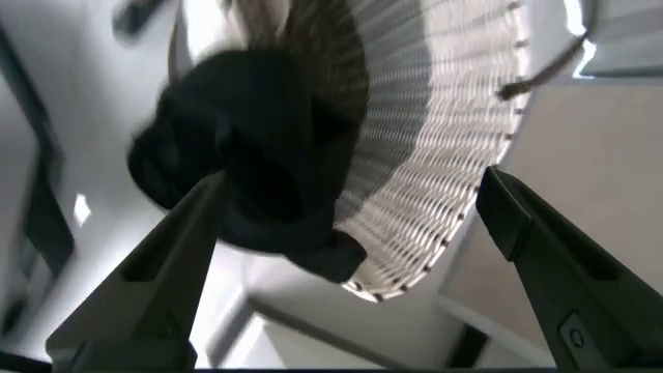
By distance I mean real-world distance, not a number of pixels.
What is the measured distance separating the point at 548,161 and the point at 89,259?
1.163m

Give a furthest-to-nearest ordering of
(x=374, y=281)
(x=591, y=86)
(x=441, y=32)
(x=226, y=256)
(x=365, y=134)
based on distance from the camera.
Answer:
(x=591, y=86)
(x=226, y=256)
(x=365, y=134)
(x=441, y=32)
(x=374, y=281)

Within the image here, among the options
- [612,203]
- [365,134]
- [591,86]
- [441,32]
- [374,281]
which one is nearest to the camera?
[374,281]

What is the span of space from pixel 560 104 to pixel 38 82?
1289 mm

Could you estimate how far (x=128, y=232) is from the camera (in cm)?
61.5

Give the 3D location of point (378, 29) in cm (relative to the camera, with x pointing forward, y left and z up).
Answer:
(52.9, -8.2, 24.6)

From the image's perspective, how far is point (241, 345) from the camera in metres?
0.650

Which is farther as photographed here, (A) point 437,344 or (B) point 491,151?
(A) point 437,344

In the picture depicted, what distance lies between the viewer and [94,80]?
555 millimetres

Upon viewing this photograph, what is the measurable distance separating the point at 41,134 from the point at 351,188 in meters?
0.506

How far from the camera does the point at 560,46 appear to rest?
3.849 ft

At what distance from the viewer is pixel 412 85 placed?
1.636 feet

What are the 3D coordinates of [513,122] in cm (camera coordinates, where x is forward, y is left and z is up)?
(36.0, -20.2, 6.7)

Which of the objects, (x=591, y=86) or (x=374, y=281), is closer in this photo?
(x=374, y=281)

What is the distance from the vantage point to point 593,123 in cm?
93.9

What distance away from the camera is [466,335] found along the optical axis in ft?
3.570

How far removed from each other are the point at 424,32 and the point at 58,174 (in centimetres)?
62.3

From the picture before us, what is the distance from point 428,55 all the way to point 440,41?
28 millimetres

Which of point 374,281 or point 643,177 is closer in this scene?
point 374,281

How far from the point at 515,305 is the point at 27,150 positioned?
109.4cm

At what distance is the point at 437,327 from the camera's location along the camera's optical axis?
1045 millimetres

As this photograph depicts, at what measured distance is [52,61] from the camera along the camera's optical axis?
52.6cm

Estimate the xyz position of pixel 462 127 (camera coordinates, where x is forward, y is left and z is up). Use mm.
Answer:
(413, -168, 70)
